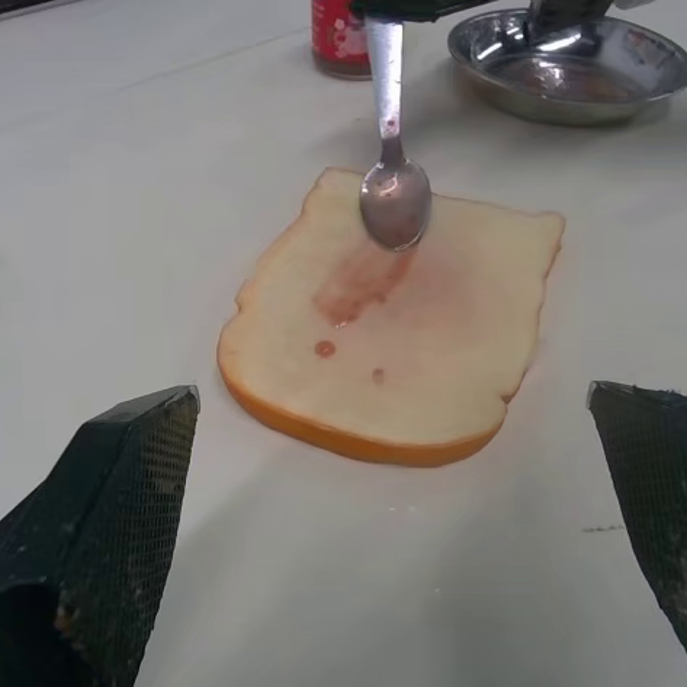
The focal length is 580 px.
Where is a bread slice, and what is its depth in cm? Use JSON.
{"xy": [391, 328], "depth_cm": 19.2}
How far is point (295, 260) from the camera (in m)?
0.214
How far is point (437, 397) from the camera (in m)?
0.173
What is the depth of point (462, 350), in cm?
18.7
